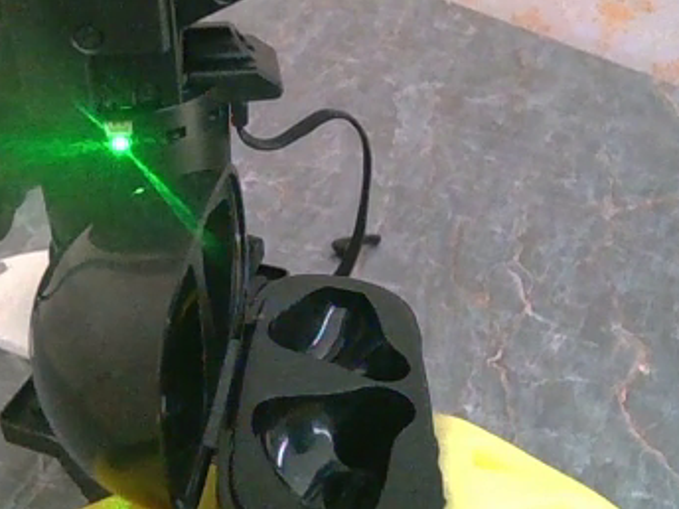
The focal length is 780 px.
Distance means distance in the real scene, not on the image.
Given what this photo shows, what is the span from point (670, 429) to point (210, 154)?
0.974ft

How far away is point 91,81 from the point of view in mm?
166

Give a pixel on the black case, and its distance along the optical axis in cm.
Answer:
[326,415], 8.0 cm

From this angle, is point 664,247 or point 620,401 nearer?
point 620,401

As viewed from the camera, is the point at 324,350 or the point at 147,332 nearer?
the point at 147,332

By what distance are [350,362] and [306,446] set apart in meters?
0.017

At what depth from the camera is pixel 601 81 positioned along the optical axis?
2.143 ft

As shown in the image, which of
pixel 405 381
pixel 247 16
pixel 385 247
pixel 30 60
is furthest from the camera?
pixel 247 16

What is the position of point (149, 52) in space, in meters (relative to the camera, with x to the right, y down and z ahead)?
(-0.040, -0.043, 0.160)

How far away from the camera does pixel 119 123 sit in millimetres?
182

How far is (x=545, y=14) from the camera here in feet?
2.451

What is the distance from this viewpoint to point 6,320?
27.1 centimetres

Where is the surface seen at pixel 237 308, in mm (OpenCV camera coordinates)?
(-12, 6, 91)

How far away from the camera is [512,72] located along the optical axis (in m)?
0.650

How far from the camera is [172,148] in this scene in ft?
0.651

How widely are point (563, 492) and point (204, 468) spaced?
0.108 feet

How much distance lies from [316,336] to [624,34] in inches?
28.01

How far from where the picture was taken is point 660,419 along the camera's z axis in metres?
0.404
